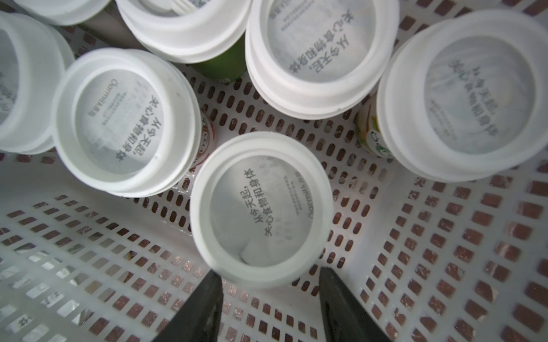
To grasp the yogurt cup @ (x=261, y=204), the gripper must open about 6.6 cm.
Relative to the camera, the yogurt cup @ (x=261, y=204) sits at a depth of 9.7 cm.
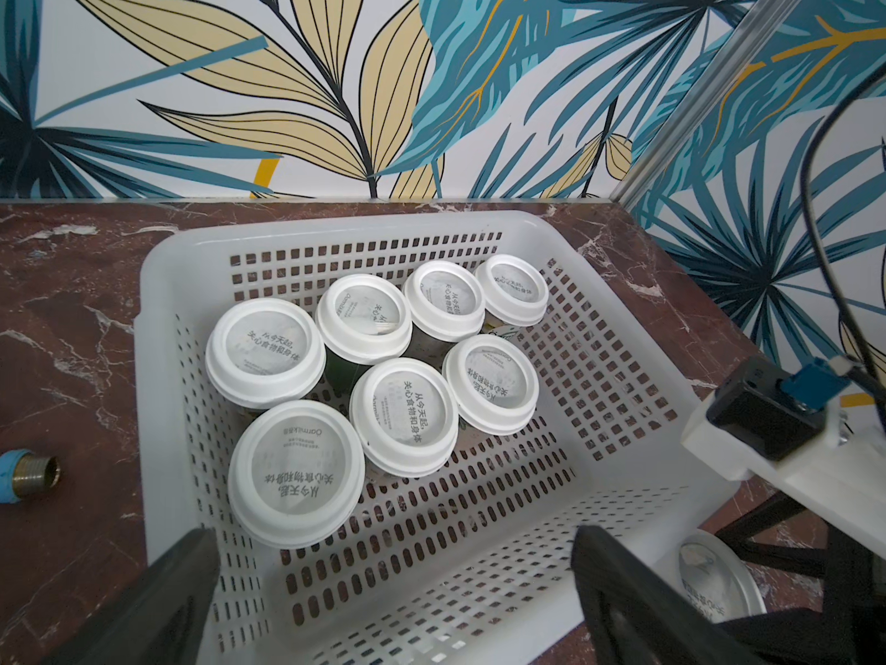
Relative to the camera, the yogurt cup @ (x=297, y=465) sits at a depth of 20.5 cm.
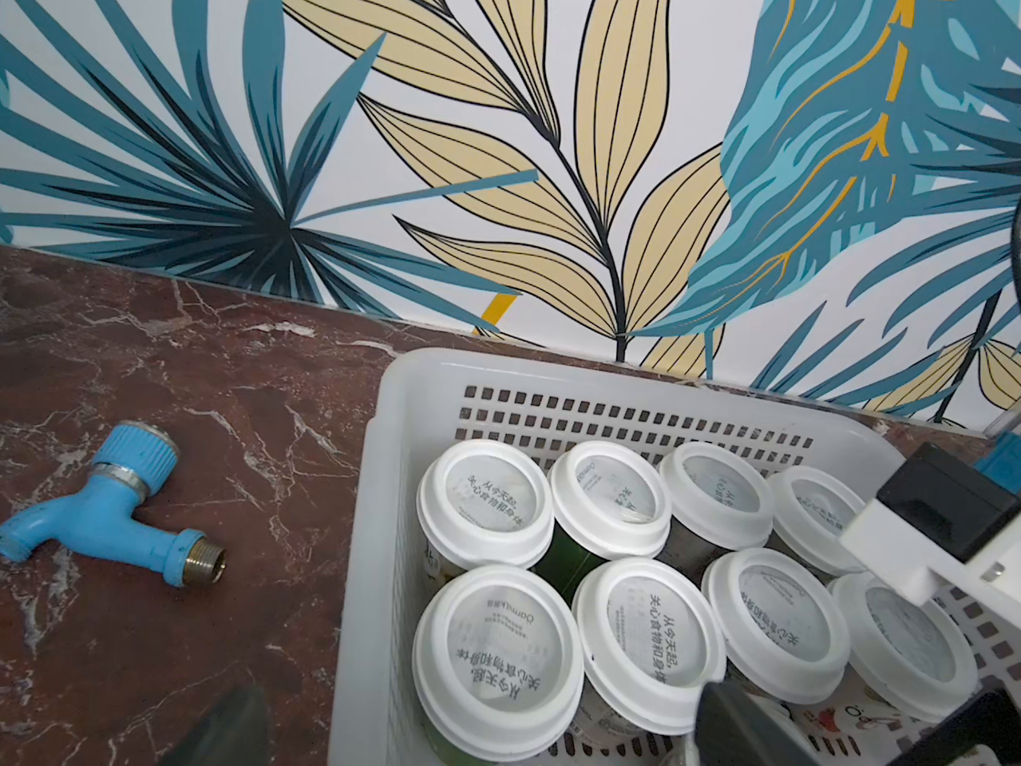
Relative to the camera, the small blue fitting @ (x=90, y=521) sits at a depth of 27.6 cm.
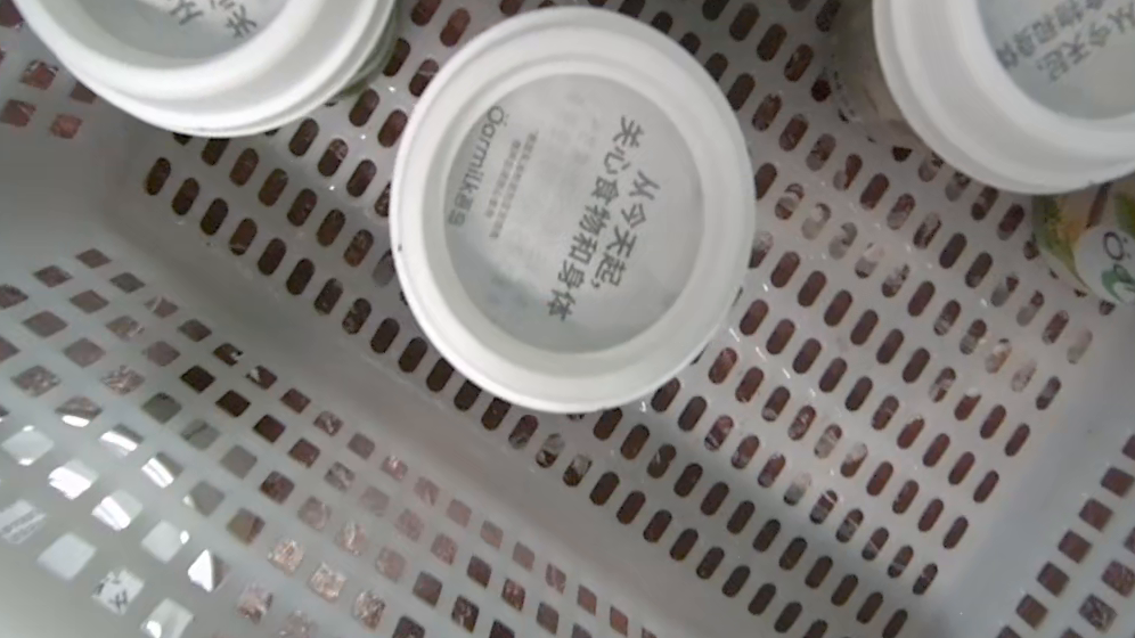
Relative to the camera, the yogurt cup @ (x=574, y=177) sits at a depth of 14.8 cm.
